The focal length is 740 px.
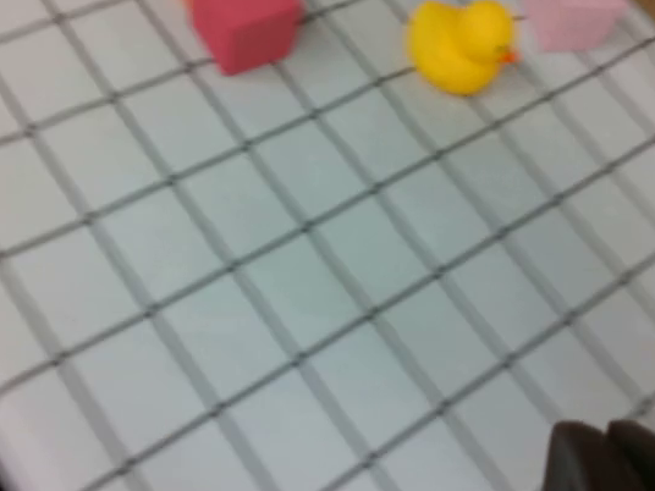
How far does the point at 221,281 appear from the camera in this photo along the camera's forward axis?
0.309 metres

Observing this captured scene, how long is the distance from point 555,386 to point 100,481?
19.2cm

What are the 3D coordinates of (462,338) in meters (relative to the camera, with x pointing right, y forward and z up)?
(0.059, 0.324, -0.041)

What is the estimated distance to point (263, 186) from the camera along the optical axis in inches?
13.14

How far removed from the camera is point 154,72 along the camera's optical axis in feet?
1.136

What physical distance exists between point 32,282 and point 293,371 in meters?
0.109

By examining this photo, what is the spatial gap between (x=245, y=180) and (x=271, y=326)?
0.230 feet

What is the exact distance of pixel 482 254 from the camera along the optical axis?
34.5 centimetres

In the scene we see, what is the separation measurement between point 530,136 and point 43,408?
26.3 centimetres

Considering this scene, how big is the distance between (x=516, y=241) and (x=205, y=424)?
16.9cm

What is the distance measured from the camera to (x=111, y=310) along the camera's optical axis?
0.960ft

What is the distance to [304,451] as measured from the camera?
28.6 cm

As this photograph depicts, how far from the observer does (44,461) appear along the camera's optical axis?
26.4 cm

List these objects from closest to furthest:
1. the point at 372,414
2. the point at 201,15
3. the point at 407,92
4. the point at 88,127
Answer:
the point at 372,414 → the point at 88,127 → the point at 201,15 → the point at 407,92

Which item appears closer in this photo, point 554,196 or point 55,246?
point 55,246

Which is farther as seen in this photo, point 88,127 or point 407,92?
point 407,92

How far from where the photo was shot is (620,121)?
40.3 cm

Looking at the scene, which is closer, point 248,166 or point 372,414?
point 372,414

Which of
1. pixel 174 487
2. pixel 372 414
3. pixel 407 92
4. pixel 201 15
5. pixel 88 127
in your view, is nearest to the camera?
pixel 174 487

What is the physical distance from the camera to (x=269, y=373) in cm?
29.7

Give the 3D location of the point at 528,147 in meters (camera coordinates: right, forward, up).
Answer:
(0.101, 0.380, 0.049)

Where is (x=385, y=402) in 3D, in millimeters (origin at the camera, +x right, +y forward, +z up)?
(24, 303, -65)

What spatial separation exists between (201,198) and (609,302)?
194mm
